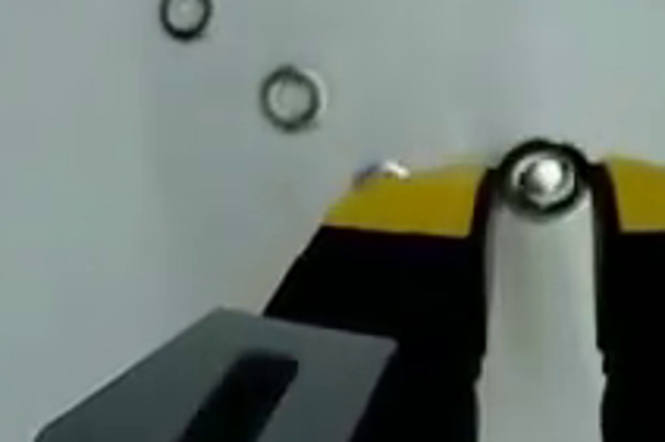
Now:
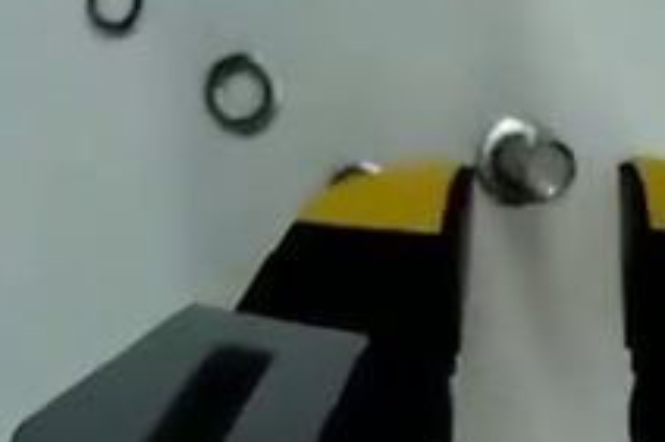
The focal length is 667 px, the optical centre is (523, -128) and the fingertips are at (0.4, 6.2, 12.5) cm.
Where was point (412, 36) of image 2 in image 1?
[439, 66]
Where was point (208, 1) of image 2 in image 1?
[267, 20]
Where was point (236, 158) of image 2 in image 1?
[283, 152]
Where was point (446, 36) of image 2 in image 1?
[468, 68]
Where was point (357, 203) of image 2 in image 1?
[382, 207]
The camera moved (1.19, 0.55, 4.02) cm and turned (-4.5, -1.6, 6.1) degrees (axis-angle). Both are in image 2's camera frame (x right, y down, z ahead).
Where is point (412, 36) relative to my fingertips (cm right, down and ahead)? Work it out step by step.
In image 1: (439, 66)
Lens distortion: small
Corrected for the turn = (439, 66) rotated by (4.5, 1.6, -6.1) degrees = (477, 17)
Disparity in x = 477 - 412 = 65 px
Pixels from centre = 477 - 523 = -46 px
Depth = (focal length * move right - pixels from centre * move ahead) / disparity = (667 * 1.19 - (-46) * 4.02) / 65 = (793.73 - (-184.92)) / 65 = 978.65 / 65 = 15.1 cm
Right of the camera = (x - centre x) * depth / focal length = (412 - 523) * 15.1 / 667 = -2.5 cm
Down from the camera = (y - centre y) * depth / focal length = (36 - (-128)) * 15.1 / 667 = 3.7 cm
Offset = (right, down, depth) - fingertips = (-2.5, 3.7, 15.1) - (0.4, 6.2, 12.5) = (-2.9, -2.5, 2.6) cm
Between the fingers? no
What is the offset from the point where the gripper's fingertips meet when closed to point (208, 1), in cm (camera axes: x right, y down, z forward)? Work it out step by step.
In image 1: (267, 20)
Lens distortion: too large to triangulate
Depth ≈ 15.0 cm
Right of the camera ≈ -7.8 cm
Down from the camera ≈ 3.2 cm
Offset = (right, down, depth) - fingertips = (-7.8, 3.2, 15.0) - (0.4, 6.2, 12.5) = (-8.2, -3.0, 2.5) cm
Between the fingers? no
